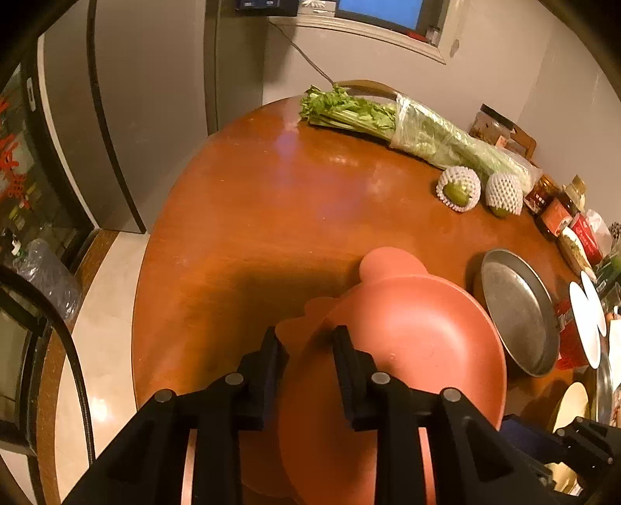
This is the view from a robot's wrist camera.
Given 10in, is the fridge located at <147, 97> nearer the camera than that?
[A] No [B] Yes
[A] No
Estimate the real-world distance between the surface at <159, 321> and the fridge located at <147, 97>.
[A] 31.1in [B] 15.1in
[A] 31.1in
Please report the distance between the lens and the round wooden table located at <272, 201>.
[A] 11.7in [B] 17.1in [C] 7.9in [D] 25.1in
[C] 7.9in
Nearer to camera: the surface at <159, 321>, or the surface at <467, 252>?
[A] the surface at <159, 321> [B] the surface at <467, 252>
[A] the surface at <159, 321>
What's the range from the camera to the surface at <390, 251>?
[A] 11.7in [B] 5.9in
[B] 5.9in
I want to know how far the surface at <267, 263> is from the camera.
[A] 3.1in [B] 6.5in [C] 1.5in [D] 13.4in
[B] 6.5in
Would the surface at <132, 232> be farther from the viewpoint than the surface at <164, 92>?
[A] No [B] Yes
[B] Yes
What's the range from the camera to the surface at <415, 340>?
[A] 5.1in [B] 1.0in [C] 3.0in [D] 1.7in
[A] 5.1in
